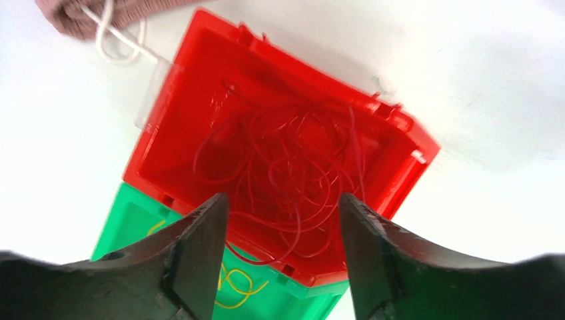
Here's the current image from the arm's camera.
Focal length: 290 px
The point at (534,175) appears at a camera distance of 0.226 metres.
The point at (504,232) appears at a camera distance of 0.237 metres.
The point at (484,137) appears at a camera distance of 0.226 metres.
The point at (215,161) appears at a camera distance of 0.248 metres.
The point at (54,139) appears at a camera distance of 0.279 metres.
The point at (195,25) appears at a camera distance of 0.165 metres.
